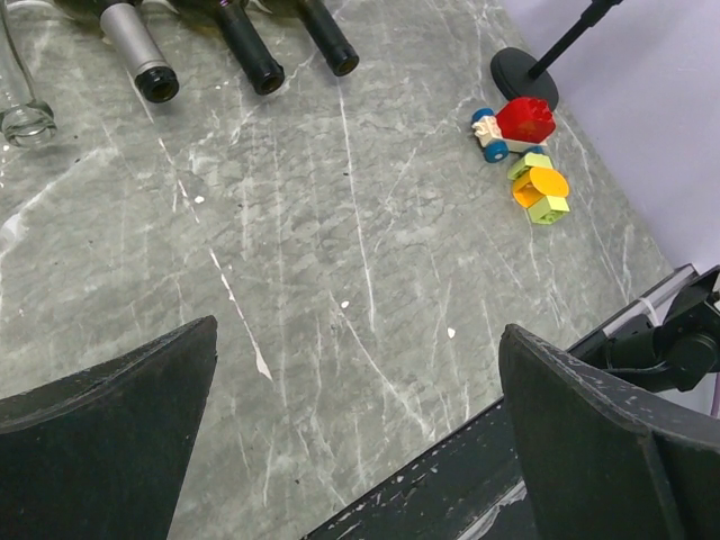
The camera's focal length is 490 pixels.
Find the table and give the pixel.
[374, 248]
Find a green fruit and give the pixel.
The camera can't see the green fruit from here.
